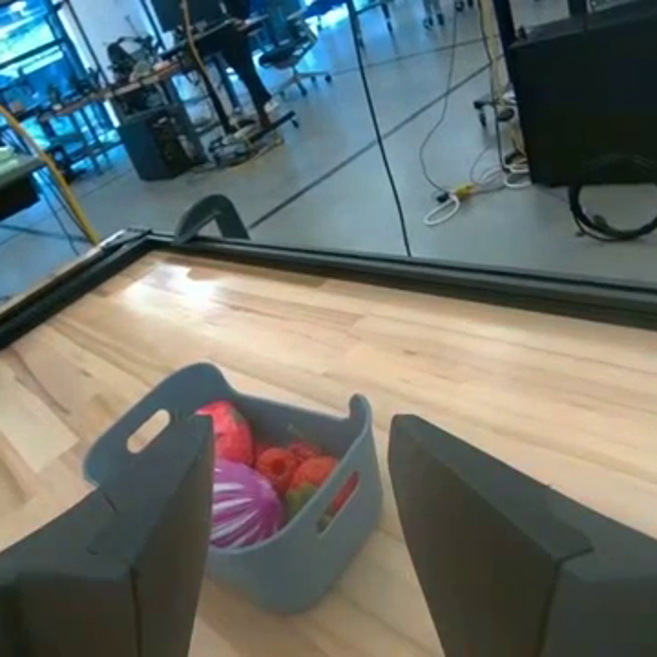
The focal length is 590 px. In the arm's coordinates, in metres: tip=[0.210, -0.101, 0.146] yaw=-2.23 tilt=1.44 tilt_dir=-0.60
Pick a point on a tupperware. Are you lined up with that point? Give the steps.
Tupperware: at (307, 530)
Spot straight below the gripper: below the picture
Error right in the picture ≈ -0.038 m
Error up in the picture ≈ 0.087 m
Picture right, in the arm's axes = (cos(yaw), sin(yaw)) = (cos(-2.23), sin(-2.23)) = (-0.612, -0.790)
Picture up, in the arm's axes = (-sin(yaw), cos(yaw)) = (0.790, -0.612)
Move = error right * picture right + error up * picture up = -0.038 * (-0.612, -0.790) + 0.087 * (0.790, -0.612) = (0.092, -0.023) m
Target = tip + move = (0.210, -0.101) + (0.092, -0.023) = (0.302, -0.124) m
Distance to move = sqrt(0.092^2 + (-0.023)^2) = 0.095 m
Lined up (within 0.02 m)? 0.095 >= 0.02, so no
